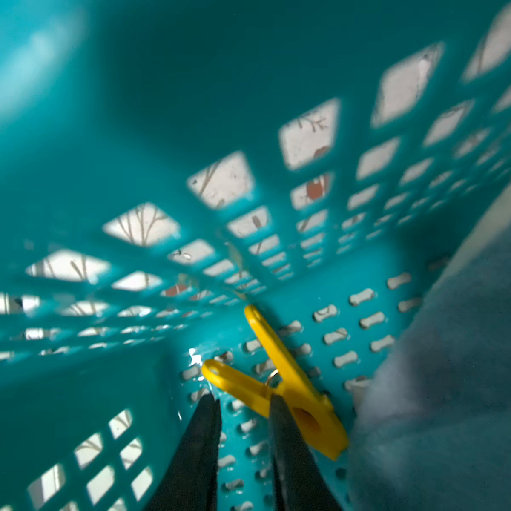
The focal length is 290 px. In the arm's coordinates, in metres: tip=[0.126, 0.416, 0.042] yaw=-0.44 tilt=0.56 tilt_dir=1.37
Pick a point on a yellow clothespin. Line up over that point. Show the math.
Yellow clothespin: at (311, 409)
Going straight down, the gripper lands at: (249, 393)
Gap right in the image ≈ 0.024 m
Gap up in the image ≈ -0.003 m
Image right, in the arm's axes = (cos(yaw), sin(yaw)) = (cos(-0.44), sin(-0.44)) = (0.905, -0.426)
Image up, in the arm's axes = (-sin(yaw), cos(yaw)) = (0.426, 0.905)
Move = gap right · image right + gap up · image up = 0.024 · (0.905, -0.426) + (-0.003) · (0.426, 0.905) = (0.020, -0.013) m
Target = tip + move = (0.126, 0.416) + (0.020, -0.013) = (0.146, 0.403) m
Distance to move = √(0.020² + (-0.013)²) = 0.024 m
Lined up already (within 0.02 m)? 0.024 ≥ 0.02, so no
